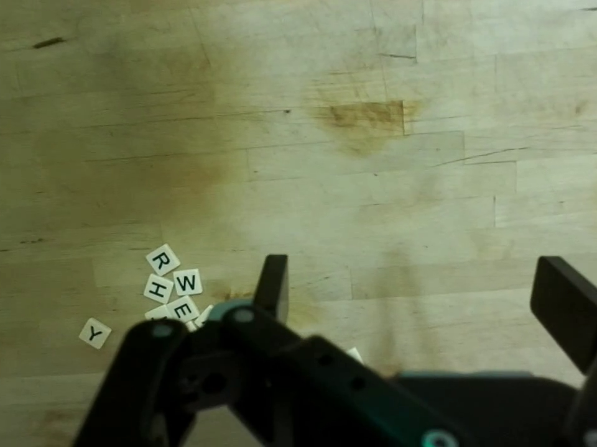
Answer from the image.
Quick one: depth of pixel (350, 352)? Answer in meters. Leave out the unit.
0.342
Quick one: depth of pixel (524, 97)? Answer in meters. Leave out the unit.
0.296
Quick one: depth of pixel (274, 271)? Answer in meters. Leave out the unit.
0.142
